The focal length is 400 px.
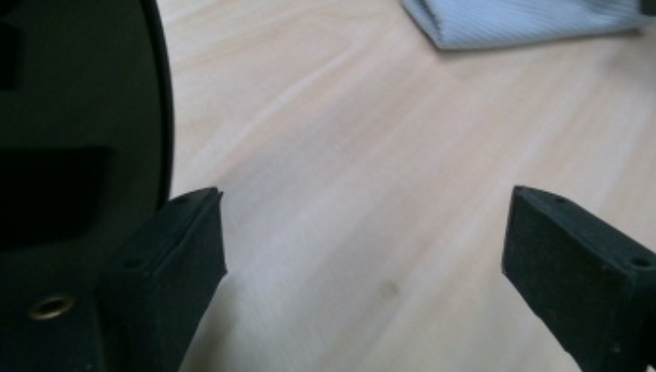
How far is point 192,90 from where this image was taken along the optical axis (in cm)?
15.7

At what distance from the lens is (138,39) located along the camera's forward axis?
9.1 centimetres

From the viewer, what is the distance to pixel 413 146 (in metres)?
0.159

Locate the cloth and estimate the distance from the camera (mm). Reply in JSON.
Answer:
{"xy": [517, 6], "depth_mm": 198}

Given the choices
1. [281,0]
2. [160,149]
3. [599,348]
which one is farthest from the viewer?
[281,0]

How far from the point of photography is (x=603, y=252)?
69 millimetres

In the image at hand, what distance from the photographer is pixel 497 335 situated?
12.6 centimetres

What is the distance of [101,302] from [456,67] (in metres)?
0.173

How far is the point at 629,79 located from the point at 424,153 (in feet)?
0.424

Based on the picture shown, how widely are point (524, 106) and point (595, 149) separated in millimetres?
34

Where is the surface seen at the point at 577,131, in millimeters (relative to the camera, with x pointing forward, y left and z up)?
(178, -110, 24)

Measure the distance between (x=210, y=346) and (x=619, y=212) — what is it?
0.519 feet

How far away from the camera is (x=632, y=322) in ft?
0.214

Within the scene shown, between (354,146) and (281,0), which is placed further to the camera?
(281,0)

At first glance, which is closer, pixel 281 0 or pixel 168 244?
pixel 168 244

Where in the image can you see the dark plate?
(43, 103)

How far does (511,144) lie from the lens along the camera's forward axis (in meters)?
0.168

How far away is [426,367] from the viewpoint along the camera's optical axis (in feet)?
0.386

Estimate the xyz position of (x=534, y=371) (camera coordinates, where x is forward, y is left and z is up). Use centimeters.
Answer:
(12.2, -6.2, -5.6)
